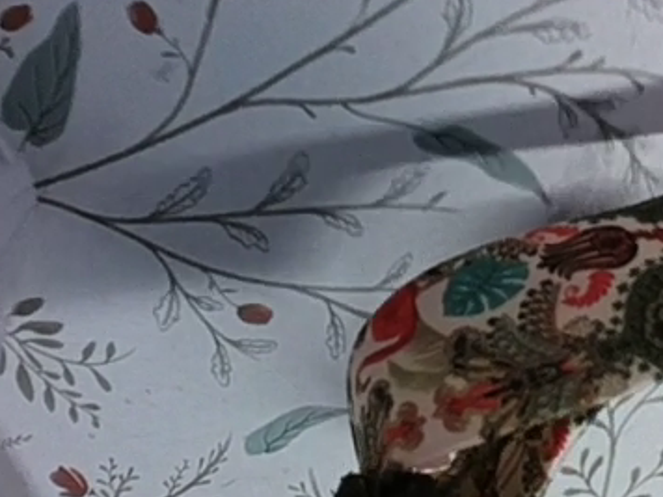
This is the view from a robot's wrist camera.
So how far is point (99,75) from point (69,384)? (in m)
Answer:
About 0.079 m apart.
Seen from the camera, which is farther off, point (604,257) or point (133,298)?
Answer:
Point (133,298) is deeper.
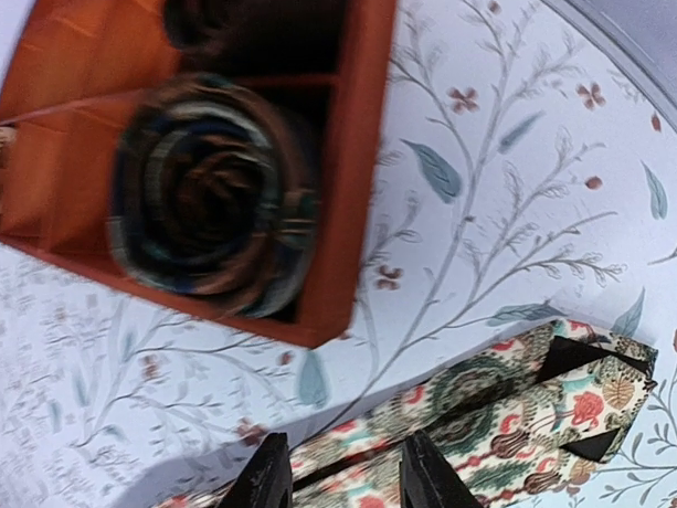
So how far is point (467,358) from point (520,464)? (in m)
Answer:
About 0.054 m apart.
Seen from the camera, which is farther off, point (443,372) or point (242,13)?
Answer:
Point (443,372) is deeper.
